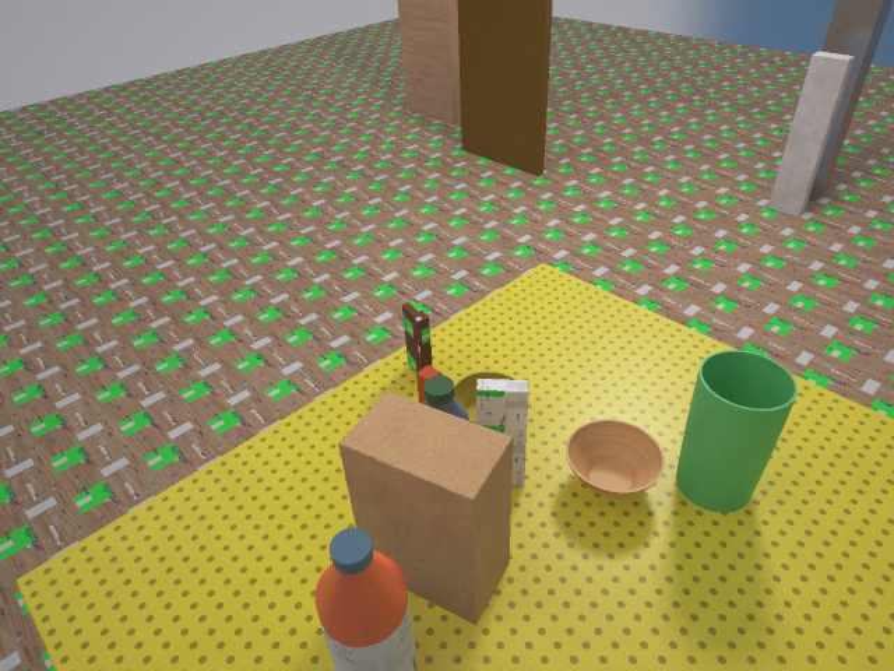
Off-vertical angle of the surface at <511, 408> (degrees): 0
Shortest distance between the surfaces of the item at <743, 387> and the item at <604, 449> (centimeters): 1.9
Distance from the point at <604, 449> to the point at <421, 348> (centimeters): 26.5
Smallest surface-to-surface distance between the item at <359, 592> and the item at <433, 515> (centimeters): 4.2
